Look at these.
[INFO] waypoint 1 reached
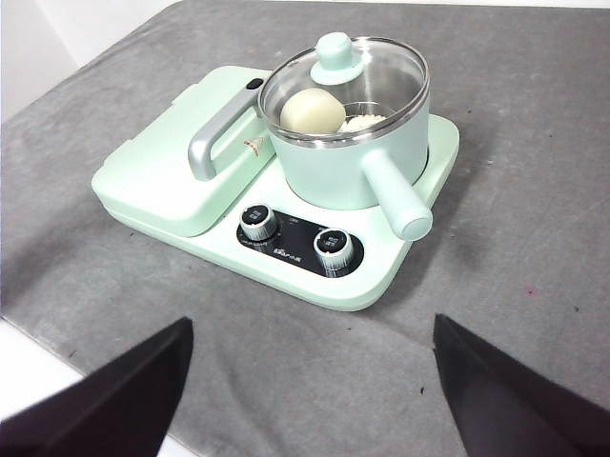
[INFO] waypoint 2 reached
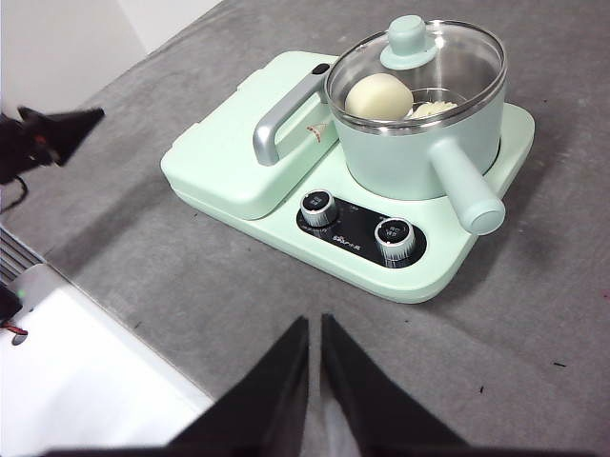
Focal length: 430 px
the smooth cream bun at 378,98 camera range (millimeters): 410
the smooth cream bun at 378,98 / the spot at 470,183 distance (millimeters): 139
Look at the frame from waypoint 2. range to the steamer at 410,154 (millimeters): 361
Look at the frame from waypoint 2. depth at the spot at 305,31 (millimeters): 824
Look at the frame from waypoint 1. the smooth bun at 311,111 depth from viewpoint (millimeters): 420
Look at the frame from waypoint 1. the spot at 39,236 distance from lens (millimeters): 576
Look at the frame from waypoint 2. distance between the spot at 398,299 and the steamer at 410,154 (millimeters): 124
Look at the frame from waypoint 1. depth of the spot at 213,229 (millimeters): 435
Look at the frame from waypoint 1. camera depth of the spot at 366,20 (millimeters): 786
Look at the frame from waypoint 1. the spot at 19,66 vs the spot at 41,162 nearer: spot at 41,162
